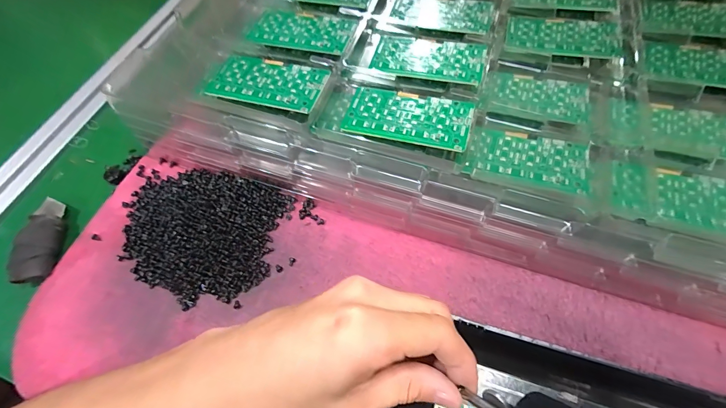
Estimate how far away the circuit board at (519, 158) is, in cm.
26.3
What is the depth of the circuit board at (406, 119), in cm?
26.7
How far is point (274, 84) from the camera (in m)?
0.278
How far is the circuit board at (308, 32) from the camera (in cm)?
31.2
